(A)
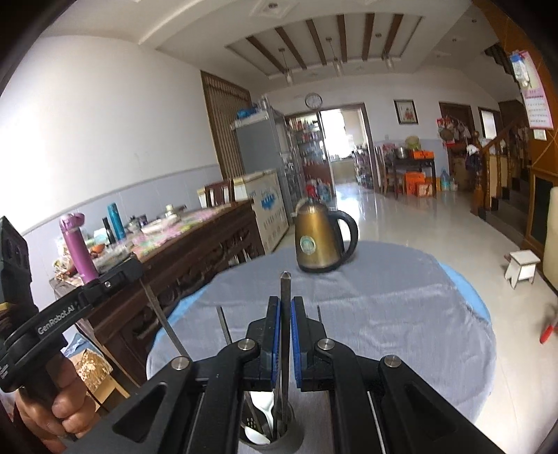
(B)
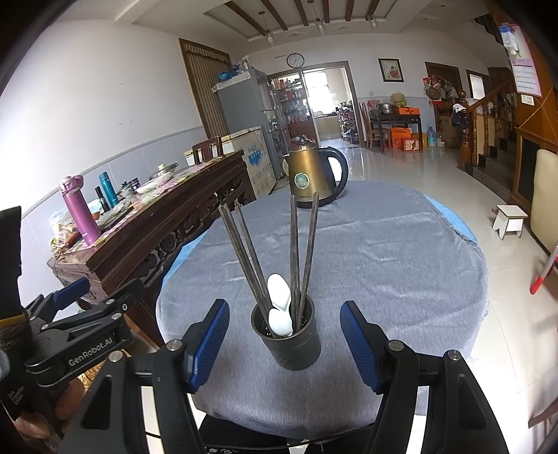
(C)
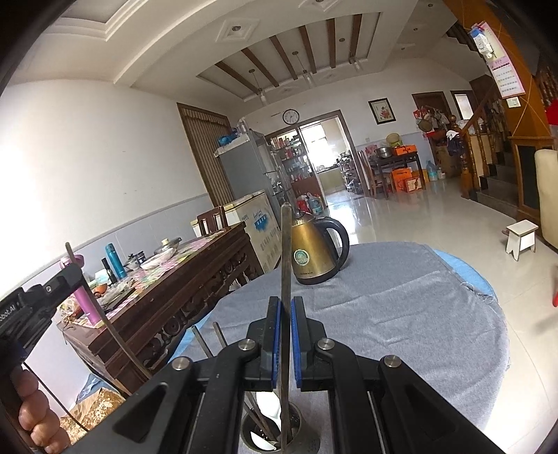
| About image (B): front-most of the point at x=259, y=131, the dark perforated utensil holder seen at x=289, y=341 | The dark perforated utensil holder seen at x=289, y=341. |
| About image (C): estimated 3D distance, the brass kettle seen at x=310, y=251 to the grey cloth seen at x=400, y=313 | 33 cm. |
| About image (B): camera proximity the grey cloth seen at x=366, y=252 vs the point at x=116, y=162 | The grey cloth seen at x=366, y=252. |
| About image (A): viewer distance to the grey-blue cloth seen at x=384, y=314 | 43 cm. |
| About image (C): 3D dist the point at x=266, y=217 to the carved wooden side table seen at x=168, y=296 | 208 cm. |
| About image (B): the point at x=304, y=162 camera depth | 64 cm. |
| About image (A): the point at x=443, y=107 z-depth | 291 cm. |
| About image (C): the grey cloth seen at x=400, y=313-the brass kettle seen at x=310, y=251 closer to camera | The grey cloth. |
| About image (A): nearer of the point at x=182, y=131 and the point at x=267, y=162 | The point at x=182, y=131. |
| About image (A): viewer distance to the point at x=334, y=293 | 55 cm. |
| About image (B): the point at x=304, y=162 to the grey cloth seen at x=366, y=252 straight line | 35 cm. |
